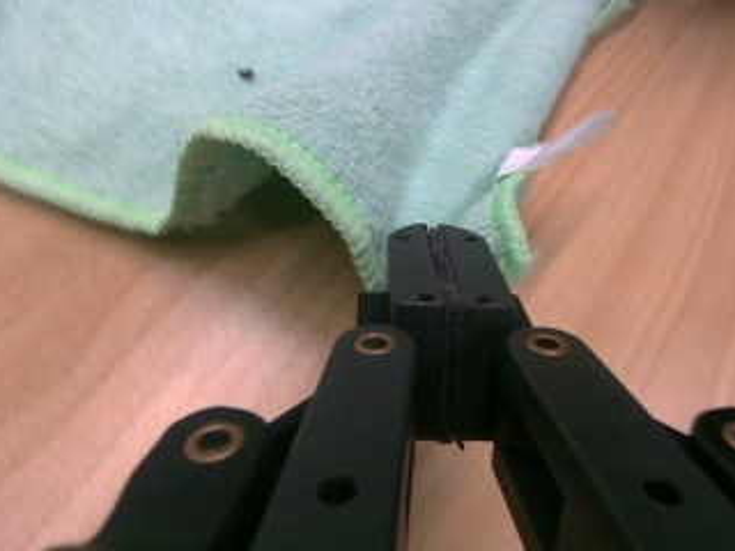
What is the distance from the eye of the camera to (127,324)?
123 mm

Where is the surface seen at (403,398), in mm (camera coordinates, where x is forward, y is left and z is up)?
(64, -5, -16)

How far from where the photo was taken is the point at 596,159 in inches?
6.57

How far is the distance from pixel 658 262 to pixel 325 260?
0.10m

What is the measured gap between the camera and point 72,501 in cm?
10.6

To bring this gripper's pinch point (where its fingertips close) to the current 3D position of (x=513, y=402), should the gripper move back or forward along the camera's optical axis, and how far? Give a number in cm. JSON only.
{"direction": "back", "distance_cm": 3.6}

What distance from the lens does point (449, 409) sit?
84mm

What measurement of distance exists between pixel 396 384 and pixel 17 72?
0.15 m

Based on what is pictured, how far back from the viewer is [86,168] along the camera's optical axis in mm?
139

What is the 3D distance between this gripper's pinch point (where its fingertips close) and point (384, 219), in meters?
0.01

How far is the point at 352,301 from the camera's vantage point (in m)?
0.13

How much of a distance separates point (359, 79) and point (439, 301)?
64 mm

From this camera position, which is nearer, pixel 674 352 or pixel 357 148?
pixel 357 148

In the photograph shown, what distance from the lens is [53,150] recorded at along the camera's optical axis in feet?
0.46

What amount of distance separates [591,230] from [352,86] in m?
0.09

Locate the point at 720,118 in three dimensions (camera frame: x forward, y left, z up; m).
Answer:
(0.187, -0.139, 0.062)

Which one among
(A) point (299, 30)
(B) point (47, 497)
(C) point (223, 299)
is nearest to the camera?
(B) point (47, 497)

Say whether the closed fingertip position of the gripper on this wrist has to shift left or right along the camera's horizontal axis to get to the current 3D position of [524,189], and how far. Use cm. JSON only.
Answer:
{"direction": "right", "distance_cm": 3.7}

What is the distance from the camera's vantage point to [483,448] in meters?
0.12

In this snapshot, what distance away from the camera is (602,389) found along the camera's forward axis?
64 mm

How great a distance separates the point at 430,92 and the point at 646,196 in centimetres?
8.3

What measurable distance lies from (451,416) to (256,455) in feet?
0.12

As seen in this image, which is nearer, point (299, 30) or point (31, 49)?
point (31, 49)

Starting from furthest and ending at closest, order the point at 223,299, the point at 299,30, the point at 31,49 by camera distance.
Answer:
the point at 299,30, the point at 31,49, the point at 223,299

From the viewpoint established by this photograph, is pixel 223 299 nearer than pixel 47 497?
No

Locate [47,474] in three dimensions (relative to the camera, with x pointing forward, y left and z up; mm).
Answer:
(108, 67, -42)

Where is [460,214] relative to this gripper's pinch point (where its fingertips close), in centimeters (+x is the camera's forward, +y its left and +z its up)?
(2.5, -1.3, 1.2)
